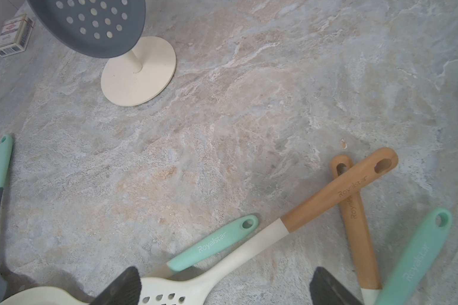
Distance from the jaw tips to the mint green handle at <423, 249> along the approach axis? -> 6.6 cm
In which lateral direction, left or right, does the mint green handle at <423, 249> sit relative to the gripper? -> right
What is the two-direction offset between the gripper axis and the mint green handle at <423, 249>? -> 17.8 cm right, then 5.7 cm down
